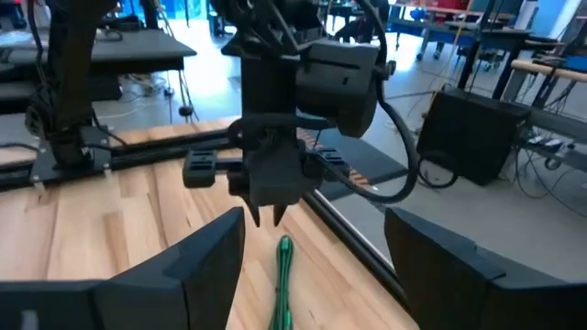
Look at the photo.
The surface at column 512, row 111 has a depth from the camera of 78.2 inches.
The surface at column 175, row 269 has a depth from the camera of 2.4 inches.
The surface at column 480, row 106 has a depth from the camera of 81.0 inches.
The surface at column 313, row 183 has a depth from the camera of 11.4 inches.
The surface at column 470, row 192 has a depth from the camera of 83.3 inches.
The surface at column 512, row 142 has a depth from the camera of 79.0 inches.
